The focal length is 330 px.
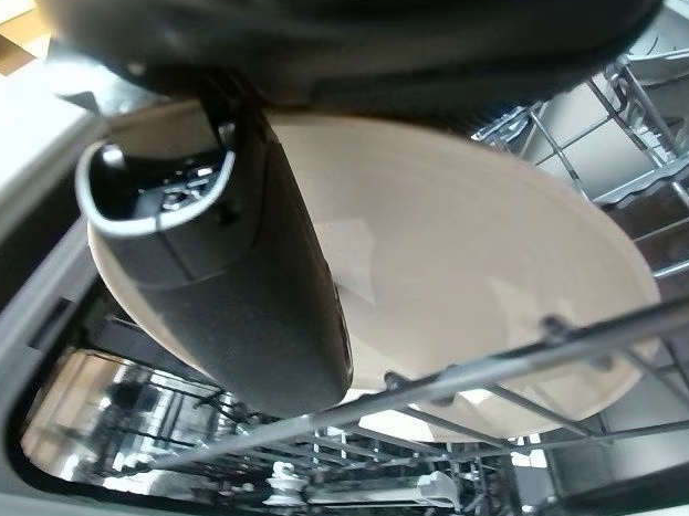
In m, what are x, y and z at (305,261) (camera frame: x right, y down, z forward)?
(-0.008, 0.001, 0.067)

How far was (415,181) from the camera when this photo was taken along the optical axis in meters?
0.092

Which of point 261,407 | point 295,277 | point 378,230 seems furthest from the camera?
point 378,230

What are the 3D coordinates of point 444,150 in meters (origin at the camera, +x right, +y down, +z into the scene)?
(0.022, -0.024, 0.075)

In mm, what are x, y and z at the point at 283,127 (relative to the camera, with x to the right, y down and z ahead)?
(-14, -30, 79)

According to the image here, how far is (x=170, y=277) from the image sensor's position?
0.054 m

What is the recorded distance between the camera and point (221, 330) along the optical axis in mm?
62

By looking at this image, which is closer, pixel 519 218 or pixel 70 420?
pixel 519 218

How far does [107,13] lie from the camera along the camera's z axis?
41mm

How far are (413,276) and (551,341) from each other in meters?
0.056

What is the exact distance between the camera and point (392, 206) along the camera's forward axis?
0.108 meters

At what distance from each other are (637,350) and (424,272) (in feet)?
0.245

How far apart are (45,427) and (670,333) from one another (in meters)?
0.275

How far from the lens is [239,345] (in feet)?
0.214

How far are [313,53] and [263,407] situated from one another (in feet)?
0.262

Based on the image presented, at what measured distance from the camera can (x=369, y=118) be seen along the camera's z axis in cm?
7.1

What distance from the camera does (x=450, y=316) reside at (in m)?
0.157

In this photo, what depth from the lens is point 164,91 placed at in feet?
0.159

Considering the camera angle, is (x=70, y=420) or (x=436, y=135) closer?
(x=436, y=135)

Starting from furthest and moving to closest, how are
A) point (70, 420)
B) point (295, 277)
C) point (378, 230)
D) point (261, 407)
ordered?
point (70, 420) → point (378, 230) → point (261, 407) → point (295, 277)

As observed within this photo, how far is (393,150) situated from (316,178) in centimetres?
3.0

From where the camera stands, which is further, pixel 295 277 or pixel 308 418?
pixel 308 418

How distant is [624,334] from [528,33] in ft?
0.271
